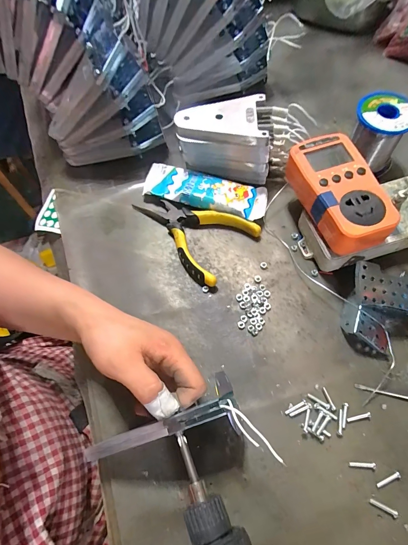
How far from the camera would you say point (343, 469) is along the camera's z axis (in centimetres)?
22.0

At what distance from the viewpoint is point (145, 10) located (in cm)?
40.1

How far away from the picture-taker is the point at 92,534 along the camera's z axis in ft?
0.848

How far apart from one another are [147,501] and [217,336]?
0.537ft

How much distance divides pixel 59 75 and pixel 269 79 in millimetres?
290

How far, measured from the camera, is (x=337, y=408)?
9.62 inches

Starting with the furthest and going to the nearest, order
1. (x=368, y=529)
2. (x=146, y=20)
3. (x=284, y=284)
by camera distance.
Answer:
(x=146, y=20)
(x=284, y=284)
(x=368, y=529)

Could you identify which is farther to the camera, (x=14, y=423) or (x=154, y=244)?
(x=154, y=244)

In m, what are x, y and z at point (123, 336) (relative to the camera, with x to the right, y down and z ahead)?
(-0.059, 0.053, 0.212)

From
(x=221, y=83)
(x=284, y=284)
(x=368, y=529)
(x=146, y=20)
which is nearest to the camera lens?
(x=368, y=529)

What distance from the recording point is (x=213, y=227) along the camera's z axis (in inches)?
14.44

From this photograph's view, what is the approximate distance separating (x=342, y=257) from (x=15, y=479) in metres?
0.357

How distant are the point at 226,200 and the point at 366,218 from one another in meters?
0.157

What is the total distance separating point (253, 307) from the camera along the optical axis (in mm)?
302

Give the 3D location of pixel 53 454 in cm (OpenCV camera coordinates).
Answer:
(-13.2, 16.4, 23.2)

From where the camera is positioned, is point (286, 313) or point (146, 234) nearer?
point (286, 313)

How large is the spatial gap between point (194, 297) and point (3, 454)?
218 mm

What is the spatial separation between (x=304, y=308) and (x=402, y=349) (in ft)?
0.340

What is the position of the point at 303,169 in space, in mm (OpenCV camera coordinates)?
(103, -94, 311)

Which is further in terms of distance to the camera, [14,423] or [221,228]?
[221,228]

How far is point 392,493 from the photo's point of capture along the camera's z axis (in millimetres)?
207

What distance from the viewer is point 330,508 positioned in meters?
0.205

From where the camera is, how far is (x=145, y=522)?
0.209m
